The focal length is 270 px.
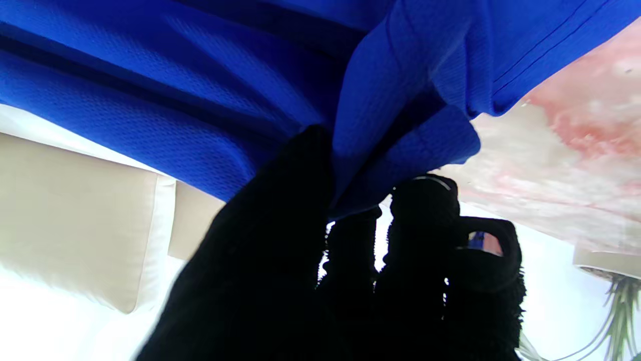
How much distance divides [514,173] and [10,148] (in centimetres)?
72.0

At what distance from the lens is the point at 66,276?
0.41 m

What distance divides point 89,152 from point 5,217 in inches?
5.91

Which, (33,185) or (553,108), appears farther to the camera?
(33,185)

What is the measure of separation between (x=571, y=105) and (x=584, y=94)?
0.50 inches

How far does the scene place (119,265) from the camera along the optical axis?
1.401 feet

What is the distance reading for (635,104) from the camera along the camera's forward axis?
5.78 inches

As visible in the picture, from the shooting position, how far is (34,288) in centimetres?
40.8

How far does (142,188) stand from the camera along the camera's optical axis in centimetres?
45.5

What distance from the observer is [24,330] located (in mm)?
413

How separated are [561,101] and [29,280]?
67.0cm

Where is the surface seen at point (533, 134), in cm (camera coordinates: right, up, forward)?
(16.1, 3.9, 20.8)

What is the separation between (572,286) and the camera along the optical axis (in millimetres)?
471

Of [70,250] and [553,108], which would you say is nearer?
[553,108]

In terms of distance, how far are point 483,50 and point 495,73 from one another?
0.02m

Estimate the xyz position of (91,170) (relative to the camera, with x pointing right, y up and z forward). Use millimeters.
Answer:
(-382, 25, 446)

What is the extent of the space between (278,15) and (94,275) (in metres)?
0.49

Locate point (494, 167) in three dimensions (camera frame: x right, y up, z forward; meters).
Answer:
(0.178, 0.019, 0.285)

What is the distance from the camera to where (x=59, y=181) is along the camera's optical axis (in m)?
0.43

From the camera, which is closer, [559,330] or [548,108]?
[548,108]

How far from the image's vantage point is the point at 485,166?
29.3 cm
